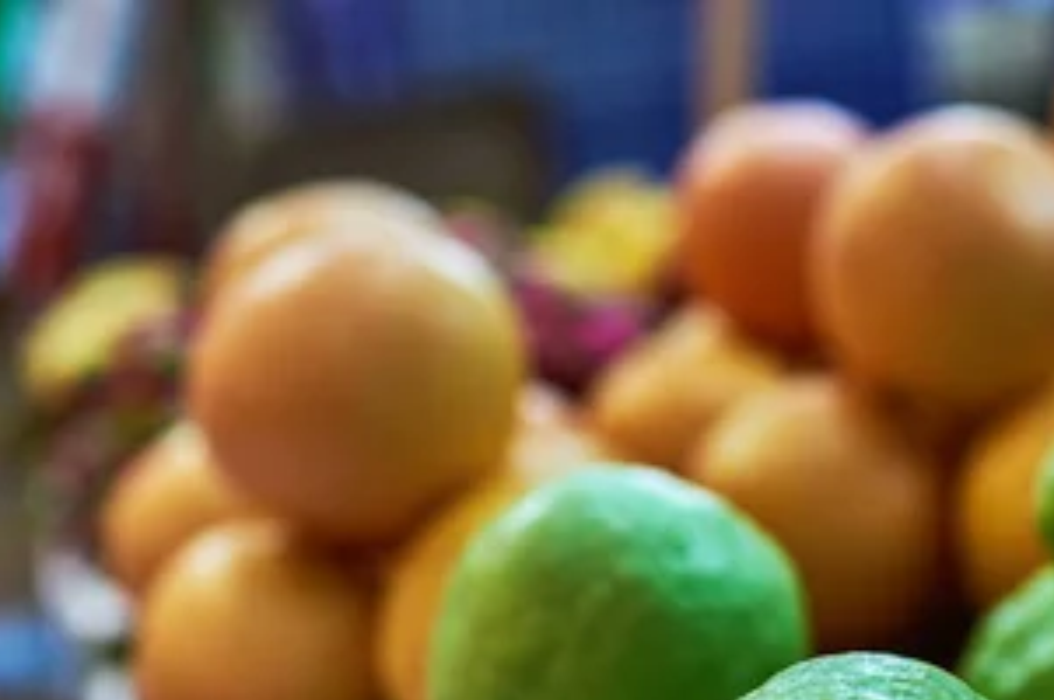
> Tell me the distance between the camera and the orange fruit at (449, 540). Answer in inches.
24.9 inches.
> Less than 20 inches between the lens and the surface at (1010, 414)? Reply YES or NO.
NO.
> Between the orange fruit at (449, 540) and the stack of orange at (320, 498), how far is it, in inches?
1.3 inches.
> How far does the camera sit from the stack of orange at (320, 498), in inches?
25.3 inches.
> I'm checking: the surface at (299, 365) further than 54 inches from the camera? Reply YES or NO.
NO.
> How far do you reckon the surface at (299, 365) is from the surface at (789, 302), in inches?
6.3 inches.
